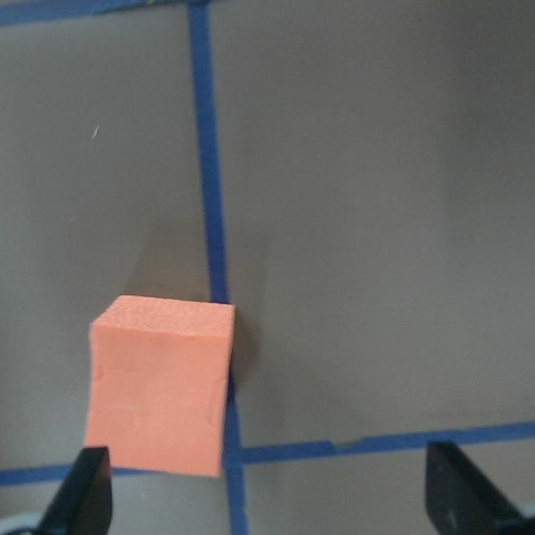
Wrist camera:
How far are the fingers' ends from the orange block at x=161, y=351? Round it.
about 3 inches
